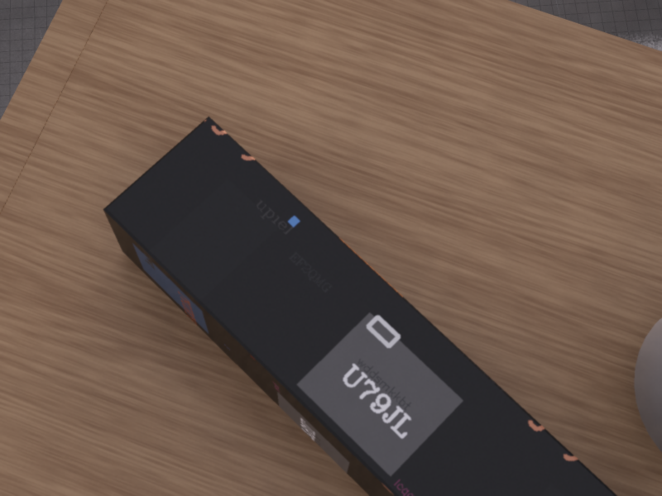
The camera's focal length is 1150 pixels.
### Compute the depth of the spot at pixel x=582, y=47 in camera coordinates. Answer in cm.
41.6 cm

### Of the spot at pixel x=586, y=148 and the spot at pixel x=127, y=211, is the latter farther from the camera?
no

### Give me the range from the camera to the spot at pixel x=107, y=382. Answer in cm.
37.2 cm

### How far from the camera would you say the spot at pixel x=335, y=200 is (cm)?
39.4 cm

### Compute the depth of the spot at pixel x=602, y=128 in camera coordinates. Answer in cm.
40.6 cm

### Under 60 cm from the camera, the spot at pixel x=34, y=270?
yes

